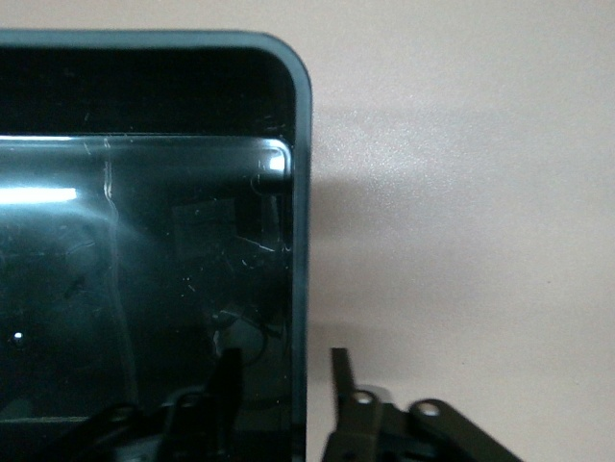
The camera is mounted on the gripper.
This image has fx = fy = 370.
**What distance is point x=186, y=62 from the camera at? I need it in centimeters.**
8.3

**camera to point x=208, y=131 distance pls
I need it in centimeters.**
16.7

**How far is the box at x=300, y=221 from where the picture was taken? I need it in centimeters.**
8.6

**For this photo, is point x=202, y=168 or point x=51, y=51 closer to the camera?**
point x=51, y=51

**Point x=557, y=412 from the box at x=300, y=221, distance? I need it in centimeters.**
20.1

**What's the camera depth reading for point x=42, y=235? I need it in centimeters.**
18.6

**what's the real distance point x=202, y=168 to point x=186, y=62
I need it in centimeters.**
9.9

